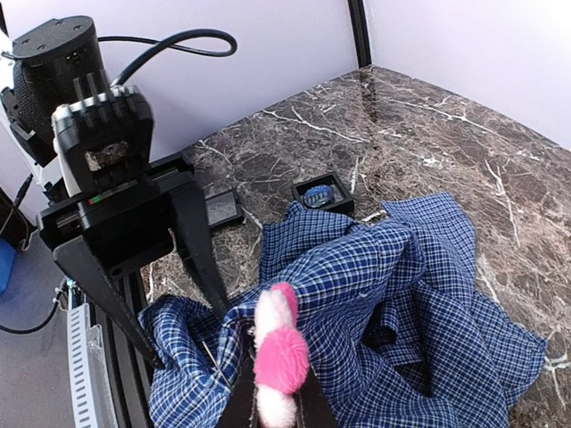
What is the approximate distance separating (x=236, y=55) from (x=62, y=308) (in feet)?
2.028

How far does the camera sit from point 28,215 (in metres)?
0.589

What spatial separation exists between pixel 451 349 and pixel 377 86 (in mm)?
599

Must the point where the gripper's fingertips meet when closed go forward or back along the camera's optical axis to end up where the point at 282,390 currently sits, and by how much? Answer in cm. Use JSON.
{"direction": "back", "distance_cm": 2.9}

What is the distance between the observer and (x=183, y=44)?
55.4 cm

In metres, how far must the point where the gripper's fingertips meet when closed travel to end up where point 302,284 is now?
0.052

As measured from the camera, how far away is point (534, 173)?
0.354 meters

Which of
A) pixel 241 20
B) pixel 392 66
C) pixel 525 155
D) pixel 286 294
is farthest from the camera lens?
pixel 392 66

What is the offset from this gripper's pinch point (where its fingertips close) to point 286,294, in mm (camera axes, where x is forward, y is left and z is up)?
(1, -3, 27)

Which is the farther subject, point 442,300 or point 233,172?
point 233,172

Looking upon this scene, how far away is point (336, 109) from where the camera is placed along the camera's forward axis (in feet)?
1.996

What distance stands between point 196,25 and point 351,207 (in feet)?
1.631

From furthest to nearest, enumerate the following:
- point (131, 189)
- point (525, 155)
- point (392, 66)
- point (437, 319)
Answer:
point (392, 66) → point (525, 155) → point (437, 319) → point (131, 189)

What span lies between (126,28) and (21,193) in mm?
370

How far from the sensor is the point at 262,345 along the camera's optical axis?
2.95 inches

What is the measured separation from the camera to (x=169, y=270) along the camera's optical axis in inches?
15.90

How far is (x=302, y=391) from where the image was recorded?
0.234 ft

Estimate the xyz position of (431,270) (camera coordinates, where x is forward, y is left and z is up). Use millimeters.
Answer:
(284, -158, -57)

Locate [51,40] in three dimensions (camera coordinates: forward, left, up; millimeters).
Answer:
(125, 134, 103)

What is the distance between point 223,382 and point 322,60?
802 millimetres

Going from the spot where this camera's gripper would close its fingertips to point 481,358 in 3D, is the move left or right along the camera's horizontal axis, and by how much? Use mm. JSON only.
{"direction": "right", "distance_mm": 179}

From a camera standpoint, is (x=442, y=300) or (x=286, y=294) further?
(x=442, y=300)

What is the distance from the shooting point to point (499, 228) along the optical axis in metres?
0.316

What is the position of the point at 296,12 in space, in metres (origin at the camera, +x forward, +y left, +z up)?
(0.631, -0.046, 0.490)

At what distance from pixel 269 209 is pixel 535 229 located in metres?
0.373

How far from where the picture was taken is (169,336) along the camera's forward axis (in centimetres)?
13.8
